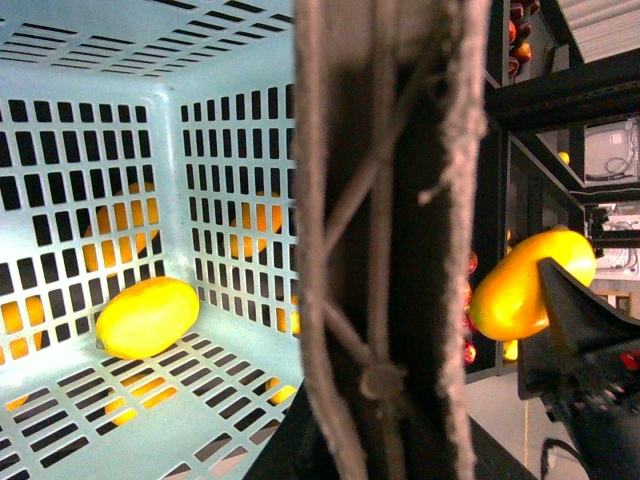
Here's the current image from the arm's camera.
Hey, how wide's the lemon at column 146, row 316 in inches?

2.2

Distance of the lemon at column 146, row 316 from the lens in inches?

11.9

